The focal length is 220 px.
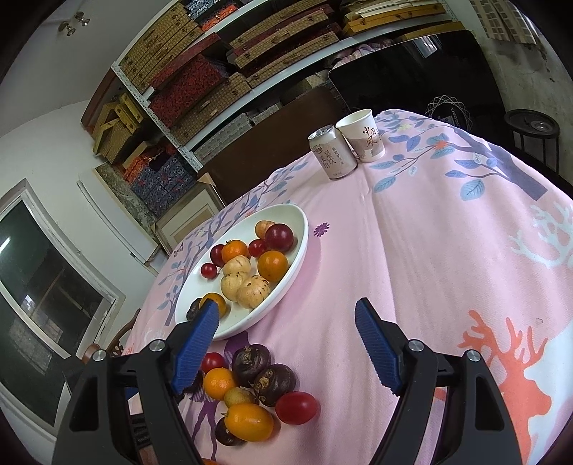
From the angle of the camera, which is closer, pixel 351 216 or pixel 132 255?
pixel 351 216

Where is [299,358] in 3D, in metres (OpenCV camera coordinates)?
(0.011, 0.106, 0.186)

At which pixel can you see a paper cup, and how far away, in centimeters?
(364, 140), 32.9 centimeters

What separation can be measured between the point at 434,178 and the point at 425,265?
127mm

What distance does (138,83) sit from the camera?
0.84 meters

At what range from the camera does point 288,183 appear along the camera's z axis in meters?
0.51

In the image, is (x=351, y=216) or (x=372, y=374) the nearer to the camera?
(x=372, y=374)

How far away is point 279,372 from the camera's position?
0.538 feet

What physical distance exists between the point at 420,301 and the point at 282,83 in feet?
4.25

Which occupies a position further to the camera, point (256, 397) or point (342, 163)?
point (342, 163)

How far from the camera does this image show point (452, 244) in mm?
156

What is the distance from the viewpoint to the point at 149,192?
1.41 m

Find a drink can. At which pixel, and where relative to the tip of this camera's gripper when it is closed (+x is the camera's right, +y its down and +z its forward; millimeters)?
[332, 153], offset (77, -194, 226)

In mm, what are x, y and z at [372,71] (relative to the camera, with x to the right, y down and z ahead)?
(393, -799, 727)

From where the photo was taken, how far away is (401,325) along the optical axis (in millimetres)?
148

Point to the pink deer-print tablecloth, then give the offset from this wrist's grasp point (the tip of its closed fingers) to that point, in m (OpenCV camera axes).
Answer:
(448, 250), offset (0.139, -0.031, 0.027)

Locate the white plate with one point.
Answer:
(299, 234)

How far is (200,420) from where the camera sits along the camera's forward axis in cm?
17.9

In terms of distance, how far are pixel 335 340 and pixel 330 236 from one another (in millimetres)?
145

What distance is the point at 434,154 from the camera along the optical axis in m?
0.24

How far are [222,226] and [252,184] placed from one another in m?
0.71
